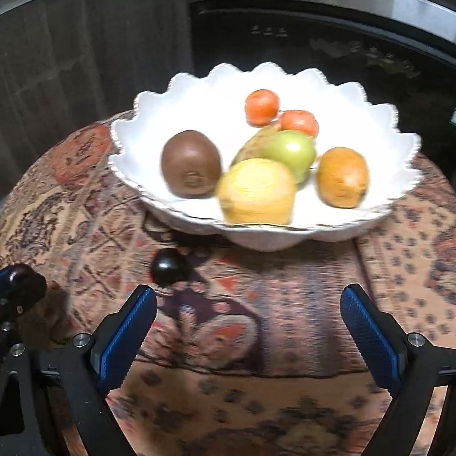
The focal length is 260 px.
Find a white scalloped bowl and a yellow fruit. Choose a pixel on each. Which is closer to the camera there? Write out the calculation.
White scalloped bowl: pixel (208, 105), depth ≈ 29.9 cm
Yellow fruit: pixel (256, 191), depth ≈ 16.0 cm
Compare the depths: 16.0 < 29.9
Answer: yellow fruit
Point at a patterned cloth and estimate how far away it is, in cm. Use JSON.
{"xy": [247, 372], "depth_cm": 13.7}
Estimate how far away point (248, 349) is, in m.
0.147
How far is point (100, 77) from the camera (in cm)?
38.8
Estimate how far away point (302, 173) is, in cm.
21.2
